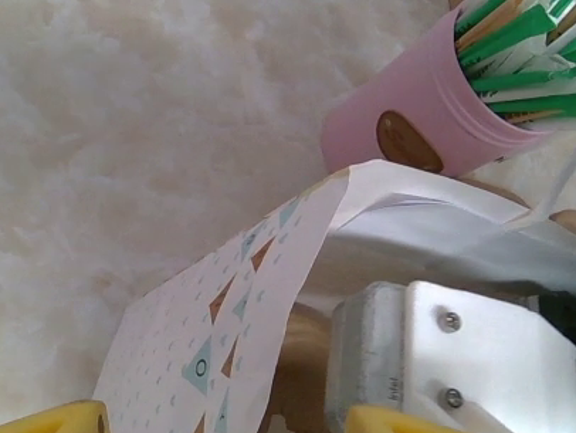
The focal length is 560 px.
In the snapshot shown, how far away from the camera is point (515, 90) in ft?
1.088

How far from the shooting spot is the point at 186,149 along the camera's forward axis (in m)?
0.425

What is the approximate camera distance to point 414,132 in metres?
0.398

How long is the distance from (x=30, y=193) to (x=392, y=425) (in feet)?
1.109

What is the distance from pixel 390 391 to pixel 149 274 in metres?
0.267

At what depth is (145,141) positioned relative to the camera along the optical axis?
0.410 m

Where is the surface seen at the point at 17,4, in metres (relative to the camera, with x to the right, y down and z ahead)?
(-0.201, -0.158, 0.396)

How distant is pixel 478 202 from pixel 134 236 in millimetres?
272

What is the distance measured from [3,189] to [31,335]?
3.90 inches

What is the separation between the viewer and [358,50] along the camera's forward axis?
0.540 meters

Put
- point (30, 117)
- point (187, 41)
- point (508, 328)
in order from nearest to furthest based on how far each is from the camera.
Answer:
1. point (508, 328)
2. point (30, 117)
3. point (187, 41)

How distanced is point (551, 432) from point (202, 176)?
311 millimetres

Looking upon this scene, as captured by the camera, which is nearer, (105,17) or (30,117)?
(30,117)

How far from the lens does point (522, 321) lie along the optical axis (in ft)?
0.535

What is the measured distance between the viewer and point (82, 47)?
0.410m

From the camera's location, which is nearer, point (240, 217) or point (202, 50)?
point (240, 217)

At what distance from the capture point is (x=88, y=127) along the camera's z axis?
39.3 cm

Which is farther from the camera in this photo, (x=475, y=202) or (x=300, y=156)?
(x=300, y=156)

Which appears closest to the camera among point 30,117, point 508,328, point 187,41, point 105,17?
point 508,328

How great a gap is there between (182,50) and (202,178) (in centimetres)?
11.1

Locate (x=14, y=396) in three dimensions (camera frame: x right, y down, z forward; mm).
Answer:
(-165, 109, 319)

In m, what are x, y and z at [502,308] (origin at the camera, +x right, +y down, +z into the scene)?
(0.059, 0.026, 0.162)

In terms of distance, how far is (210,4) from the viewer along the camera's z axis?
477mm
